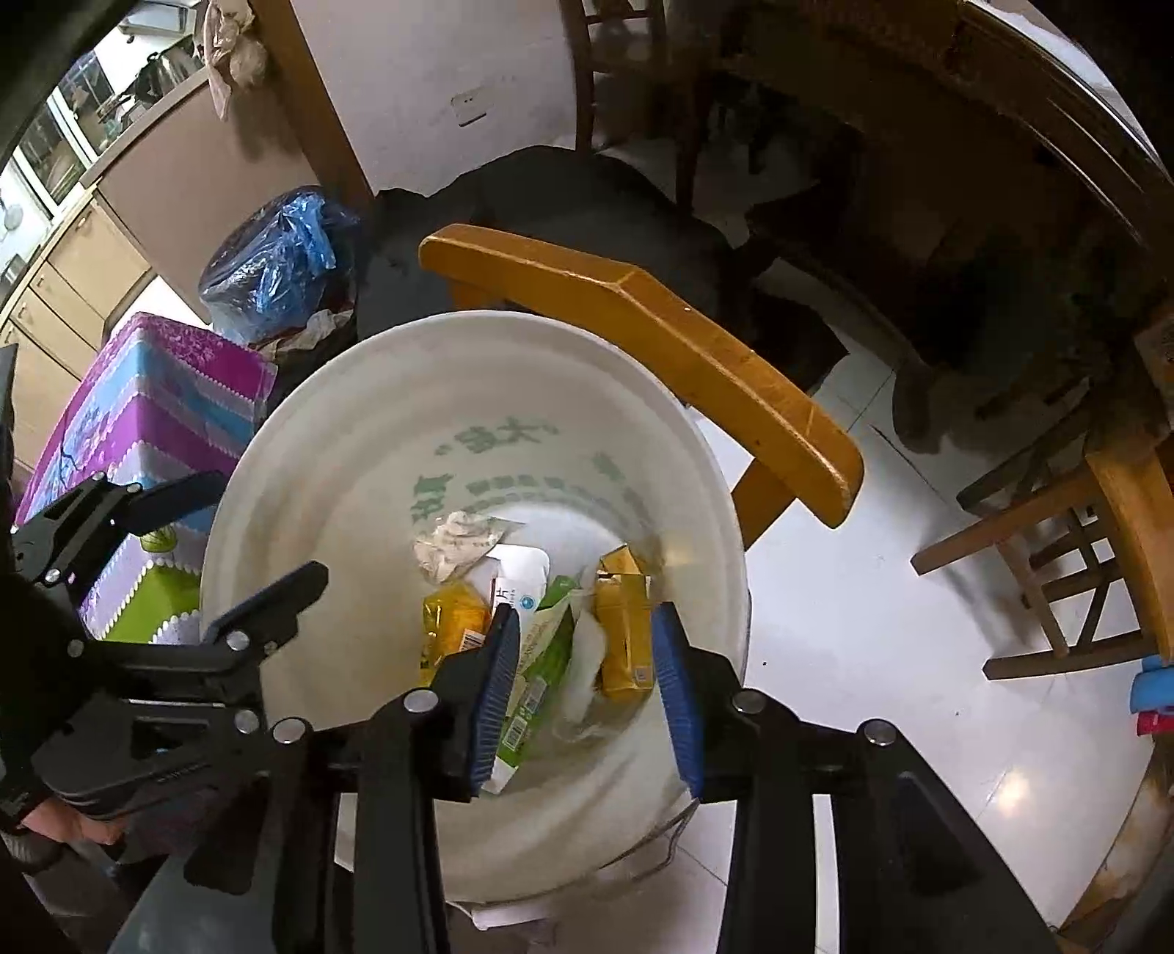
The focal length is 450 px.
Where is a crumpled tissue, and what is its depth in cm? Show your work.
Pixel: (459, 547)
Endpoints: (419, 566), (491, 516)
Span in the image = sqrt((491 - 419)**2 + (566 - 516)**2) = 88 px
True span ~ 7.1 cm
Distance = focal length * true span / span in the image = 450 * 7.1 / 88 = 36.3 cm
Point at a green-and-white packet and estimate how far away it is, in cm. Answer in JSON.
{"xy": [540, 672], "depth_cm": 28.1}
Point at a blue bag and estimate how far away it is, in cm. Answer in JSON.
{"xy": [272, 268], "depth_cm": 65.4}
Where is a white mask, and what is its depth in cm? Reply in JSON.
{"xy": [584, 672], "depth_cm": 29.8}
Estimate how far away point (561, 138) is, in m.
1.04
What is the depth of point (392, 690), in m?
0.29
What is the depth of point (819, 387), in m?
0.81
